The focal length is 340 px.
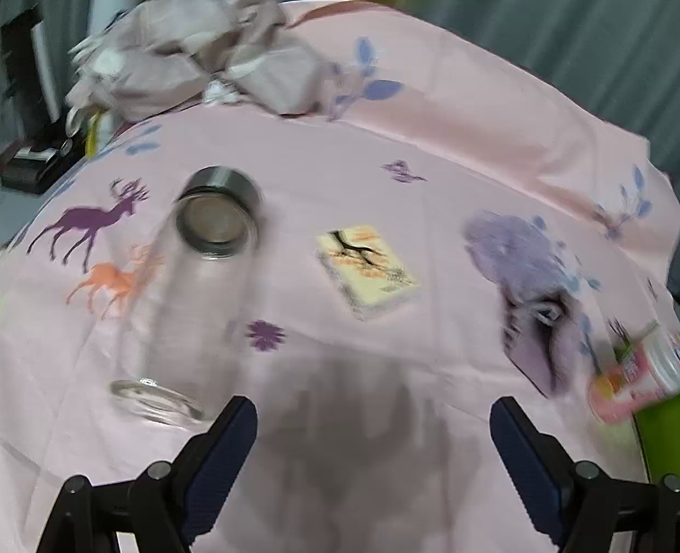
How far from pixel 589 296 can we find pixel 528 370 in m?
0.213

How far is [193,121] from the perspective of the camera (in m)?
0.368

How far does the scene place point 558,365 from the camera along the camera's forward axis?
222 millimetres

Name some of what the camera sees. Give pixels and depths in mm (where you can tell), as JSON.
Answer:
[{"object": "metal lid", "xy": [217, 216], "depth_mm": 227}, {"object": "small yellow booklet", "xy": [366, 271], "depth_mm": 244}, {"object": "purple cloth", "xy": [537, 292], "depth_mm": 248}, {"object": "crumpled beige-pink cloth", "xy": [196, 45]}]

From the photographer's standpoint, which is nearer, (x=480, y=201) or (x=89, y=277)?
(x=89, y=277)

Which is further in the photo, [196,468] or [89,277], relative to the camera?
[89,277]

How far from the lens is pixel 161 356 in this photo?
184 mm

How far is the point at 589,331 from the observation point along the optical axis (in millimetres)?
309

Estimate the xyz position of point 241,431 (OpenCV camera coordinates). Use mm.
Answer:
(-31, 47, 93)

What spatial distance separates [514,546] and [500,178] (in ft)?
1.788

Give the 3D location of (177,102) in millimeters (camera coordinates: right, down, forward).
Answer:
(-221, -235, 369)

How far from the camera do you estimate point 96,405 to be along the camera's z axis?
14.8 cm

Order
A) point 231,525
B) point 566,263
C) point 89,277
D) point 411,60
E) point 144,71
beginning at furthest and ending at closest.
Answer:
point 411,60 → point 566,263 → point 144,71 → point 89,277 → point 231,525

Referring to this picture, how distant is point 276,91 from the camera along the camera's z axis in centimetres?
40.8

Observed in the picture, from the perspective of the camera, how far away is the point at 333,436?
0.180 meters

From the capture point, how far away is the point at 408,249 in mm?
309

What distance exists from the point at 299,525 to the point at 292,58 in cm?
50.3

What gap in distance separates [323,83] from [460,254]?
1.178 feet
